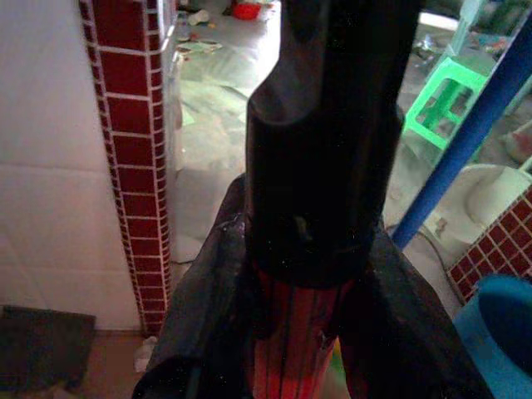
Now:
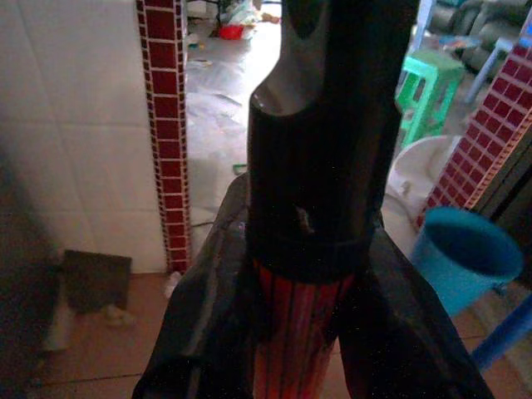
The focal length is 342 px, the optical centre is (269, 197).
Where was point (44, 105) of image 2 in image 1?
out of view
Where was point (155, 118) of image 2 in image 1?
[117, 162]
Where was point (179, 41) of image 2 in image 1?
[155, 52]
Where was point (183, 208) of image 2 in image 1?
[161, 270]
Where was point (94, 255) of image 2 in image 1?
[43, 312]
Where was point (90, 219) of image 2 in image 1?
[34, 274]
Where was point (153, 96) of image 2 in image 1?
[113, 133]
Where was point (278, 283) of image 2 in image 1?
on the gripper
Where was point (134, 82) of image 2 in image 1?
[82, 110]
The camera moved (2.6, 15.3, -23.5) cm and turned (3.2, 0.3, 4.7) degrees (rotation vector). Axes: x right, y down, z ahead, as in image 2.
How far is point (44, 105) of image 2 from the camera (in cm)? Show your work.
Match in image 1: out of view, so can't triangulate
Estimated depth ~ 64.4 cm
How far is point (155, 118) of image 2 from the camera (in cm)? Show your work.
Match in image 1: (117, 162)
Lens distortion: small
Corrected for the turn = (117, 162) rotated by (-3.2, -0.3, -4.7) degrees = (114, 194)
Disparity in y = 194 - 118 = 76 px
Pixels from centre = 194 - 197 = -3 px
Depth = (focal length * move down - pixels from centre * move ahead) / disparity = (342 * 15.3 - (-3) * (-23.5)) / 76 = (5232.6 - 70.5) / 76 = 5162.1 / 76 = 67.9 cm
